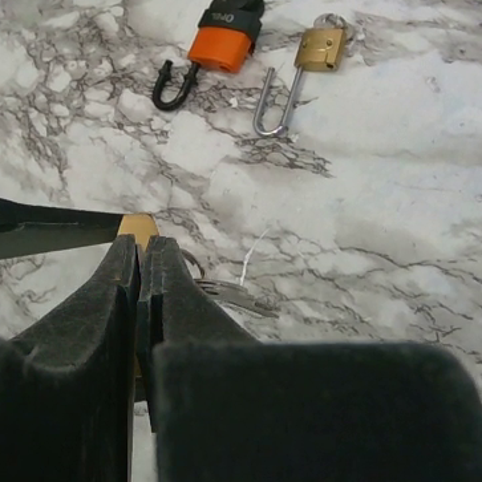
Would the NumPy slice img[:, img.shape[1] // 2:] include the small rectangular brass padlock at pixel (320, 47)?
yes
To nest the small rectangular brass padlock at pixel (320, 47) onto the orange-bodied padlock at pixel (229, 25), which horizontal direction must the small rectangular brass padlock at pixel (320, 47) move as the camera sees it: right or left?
left
